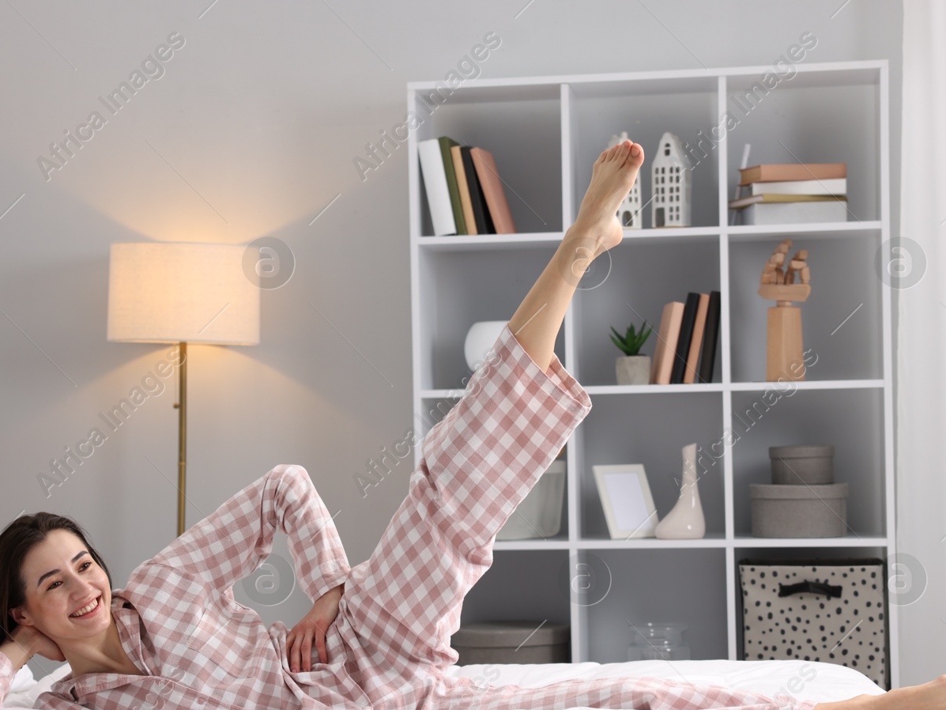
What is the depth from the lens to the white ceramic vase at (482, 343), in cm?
272.9
